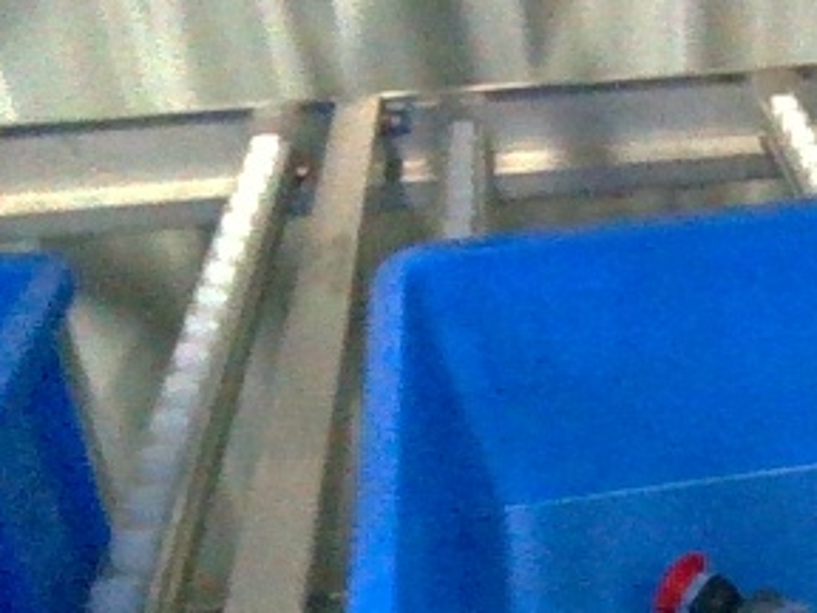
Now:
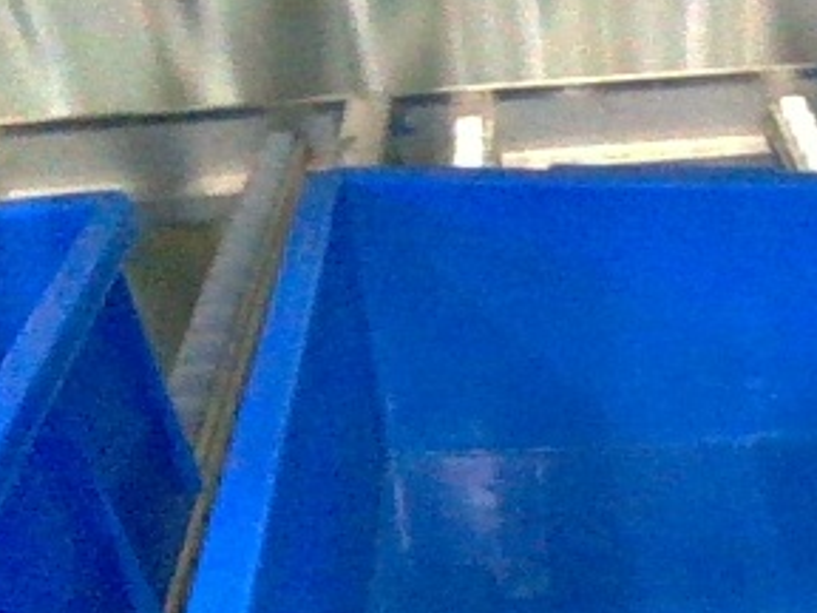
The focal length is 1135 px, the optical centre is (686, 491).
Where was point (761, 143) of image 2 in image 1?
[755, 142]
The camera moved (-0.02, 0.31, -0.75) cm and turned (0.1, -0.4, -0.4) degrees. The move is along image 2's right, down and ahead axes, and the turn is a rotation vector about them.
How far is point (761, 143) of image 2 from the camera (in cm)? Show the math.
Match in image 1: (755, 142)
Lens distortion: small
Corrected for the turn = (755, 142) rotated by (-0.1, 0.4, 0.4) degrees = (765, 145)
Parallax in x = 765 − 761 = 4 px, too small to triangulate
Depth ≈ 100.9 cm
